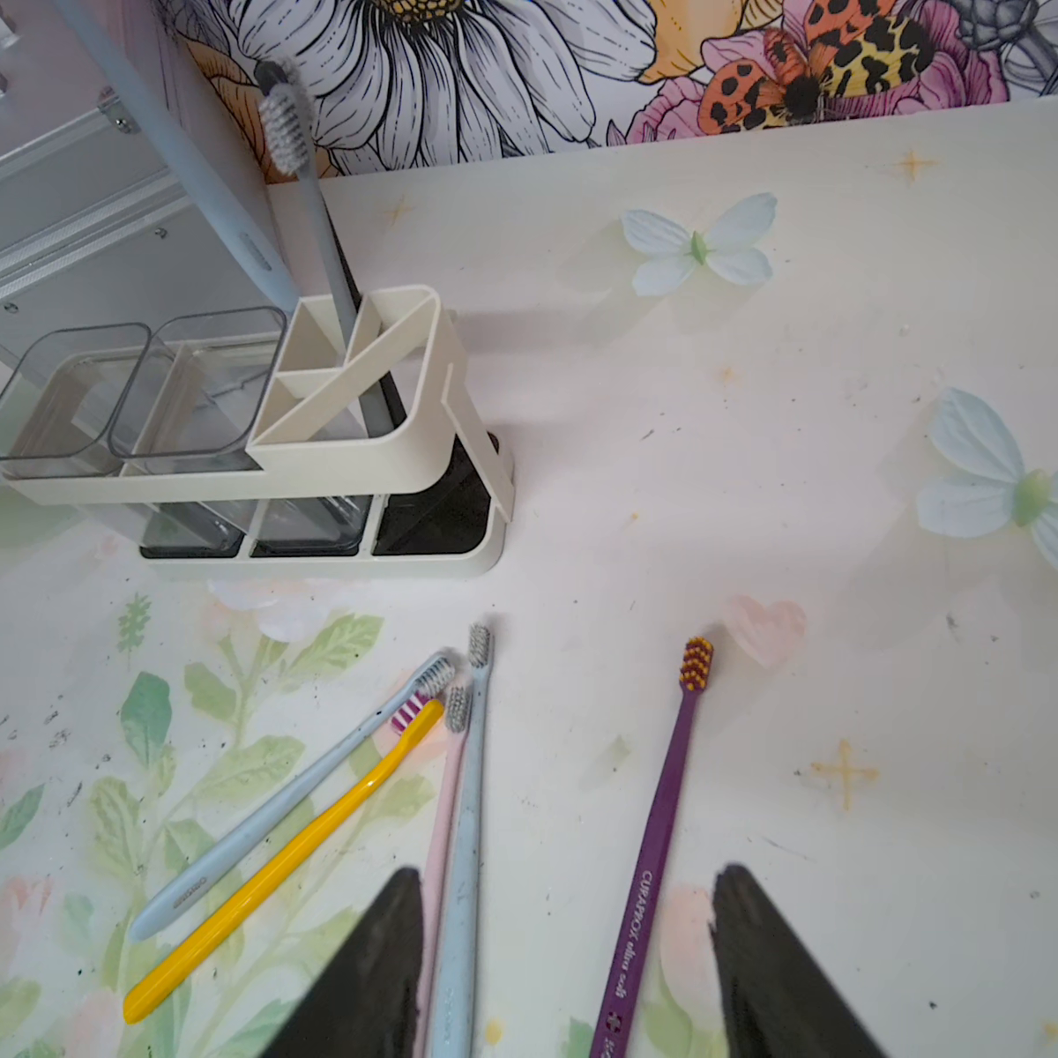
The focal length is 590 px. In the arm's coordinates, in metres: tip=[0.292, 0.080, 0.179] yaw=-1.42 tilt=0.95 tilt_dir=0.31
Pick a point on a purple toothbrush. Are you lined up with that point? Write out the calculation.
Purple toothbrush: pixel (650, 850)
Where the gripper would land if lowered straight down: (655, 882)
Offset right in the picture: about -0.002 m
Offset up in the picture: about 0.011 m
Picture right, in the arm's axes = (cos(yaw), sin(yaw)) = (cos(-1.42), sin(-1.42)) = (0.150, -0.989)
Picture up, in the arm's axes = (-sin(yaw), cos(yaw)) = (0.989, 0.150)
Move = offset right * picture right + offset up * picture up = -0.002 * (0.150, -0.989) + 0.011 * (0.989, 0.150) = (0.011, 0.004) m
Goal = tip + move = (0.292, 0.080) + (0.011, 0.004) = (0.303, 0.084) m
Distance to move = sqrt(0.011^2 + 0.004^2) = 0.012 m
Lined up (within 0.02 m)? 0.012 < 0.02, so yes
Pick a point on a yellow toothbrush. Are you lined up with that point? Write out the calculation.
Yellow toothbrush: pixel (303, 850)
Where the gripper would land if lowered straight down: (655, 882)
Offset right in the picture: about -0.163 m
Offset up in the picture: about 0.011 m
Picture right, in the arm's axes = (cos(yaw), sin(yaw)) = (cos(-1.42), sin(-1.42)) = (0.150, -0.989)
Picture up, in the arm's axes = (-sin(yaw), cos(yaw)) = (0.989, 0.150)
Move = offset right * picture right + offset up * picture up = -0.163 * (0.150, -0.989) + 0.011 * (0.989, 0.150) = (-0.014, 0.163) m
Goal = tip + move = (0.292, 0.080) + (-0.014, 0.163) = (0.278, 0.243) m
Distance to move = sqrt((-0.014)^2 + 0.163^2) = 0.164 m
Lined up (within 0.02 m)? 0.164 >= 0.02, so no
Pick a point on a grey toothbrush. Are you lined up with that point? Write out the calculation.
Grey toothbrush: pixel (286, 122)
Where the gripper would land if lowered straight down: (655, 882)
Offset right in the picture: about -0.096 m
Offset up in the picture: about 0.211 m
Picture right, in the arm's axes = (cos(yaw), sin(yaw)) = (cos(-1.42), sin(-1.42)) = (0.150, -0.989)
Picture up, in the arm's axes = (-sin(yaw), cos(yaw)) = (0.989, 0.150)
Move = offset right * picture right + offset up * picture up = -0.096 * (0.150, -0.989) + 0.211 * (0.989, 0.150) = (0.194, 0.127) m
Goal = tip + move = (0.292, 0.080) + (0.194, 0.127) = (0.486, 0.207) m
Distance to move = sqrt(0.194^2 + 0.127^2) = 0.232 m
Lined up (within 0.02 m)? 0.232 >= 0.02, so no
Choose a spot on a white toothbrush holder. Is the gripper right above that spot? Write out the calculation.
White toothbrush holder: pixel (465, 413)
Where the gripper would land if lowered straight down: (655, 882)
Offset right in the picture: about -0.070 m
Offset up in the picture: about 0.178 m
Picture right, in the arm's axes = (cos(yaw), sin(yaw)) = (cos(-1.42), sin(-1.42)) = (0.150, -0.989)
Picture up, in the arm's axes = (-sin(yaw), cos(yaw)) = (0.989, 0.150)
Move = offset right * picture right + offset up * picture up = -0.070 * (0.150, -0.989) + 0.178 * (0.989, 0.150) = (0.166, 0.096) m
Goal = tip + move = (0.292, 0.080) + (0.166, 0.096) = (0.458, 0.176) m
Distance to move = sqrt(0.166^2 + 0.096^2) = 0.192 m
Lined up (within 0.02 m)? 0.192 >= 0.02, so no
